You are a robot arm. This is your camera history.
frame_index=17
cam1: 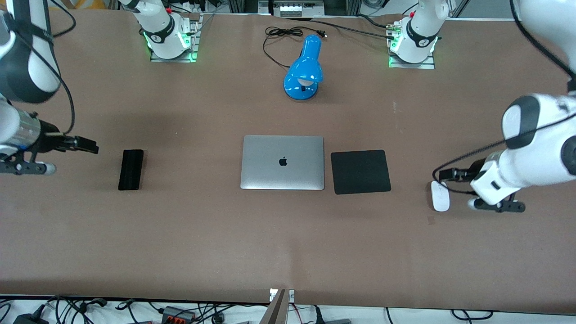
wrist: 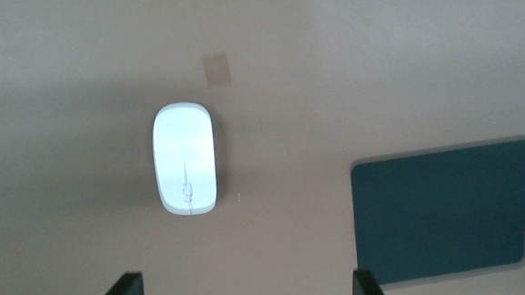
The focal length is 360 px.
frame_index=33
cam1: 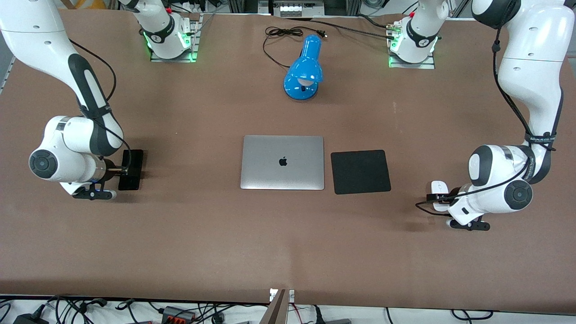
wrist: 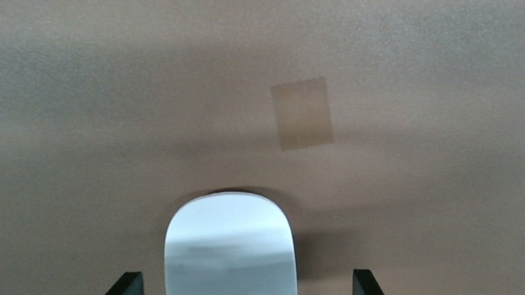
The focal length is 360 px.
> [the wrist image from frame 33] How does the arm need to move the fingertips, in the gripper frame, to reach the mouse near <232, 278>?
8 mm to the left / 0 mm down / 0 mm back
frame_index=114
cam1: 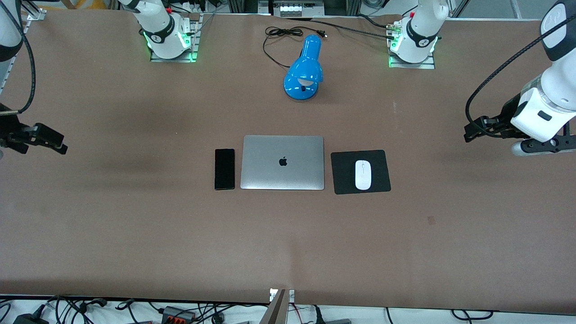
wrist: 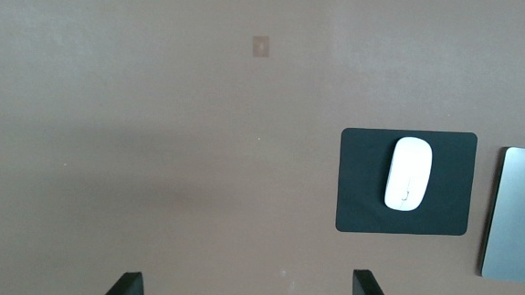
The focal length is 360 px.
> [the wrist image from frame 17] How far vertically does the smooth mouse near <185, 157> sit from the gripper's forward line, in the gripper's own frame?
31 mm up
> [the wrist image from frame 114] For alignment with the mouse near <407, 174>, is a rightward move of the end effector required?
yes
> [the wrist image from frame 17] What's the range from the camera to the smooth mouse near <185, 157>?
357 mm
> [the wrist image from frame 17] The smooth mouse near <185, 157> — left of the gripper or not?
yes
